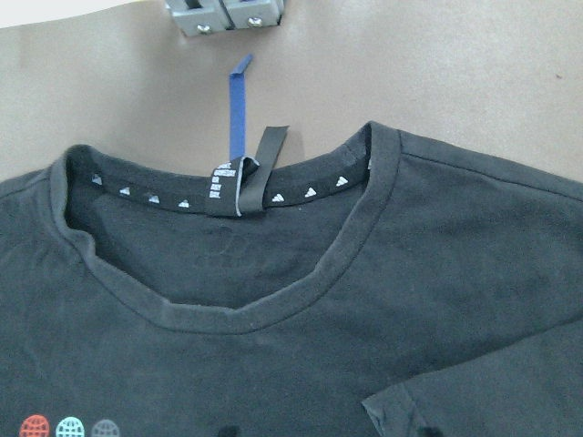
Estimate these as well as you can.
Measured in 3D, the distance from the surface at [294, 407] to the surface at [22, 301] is 17.6 centimeters.
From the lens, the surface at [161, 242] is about 25.1 centimeters away.
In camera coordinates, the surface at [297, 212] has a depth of 24.1 centimeters.
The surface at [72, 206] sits 26.1 centimeters from the camera.
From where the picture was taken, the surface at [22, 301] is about 25.6 centimeters away.
